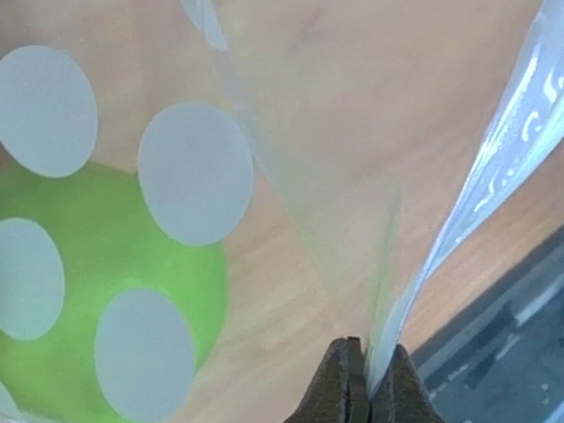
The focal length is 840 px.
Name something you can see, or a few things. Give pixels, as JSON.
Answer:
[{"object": "bag", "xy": [117, 73]}]

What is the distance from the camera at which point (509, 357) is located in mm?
536

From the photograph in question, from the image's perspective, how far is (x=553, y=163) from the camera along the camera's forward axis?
0.501 m

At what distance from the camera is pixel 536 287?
53.4 centimetres

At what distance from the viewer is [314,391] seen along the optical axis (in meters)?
0.115

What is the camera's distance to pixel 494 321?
51.2 cm

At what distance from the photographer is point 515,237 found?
1.632ft

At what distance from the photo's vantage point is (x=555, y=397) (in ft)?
1.951

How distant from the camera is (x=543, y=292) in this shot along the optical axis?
542 mm
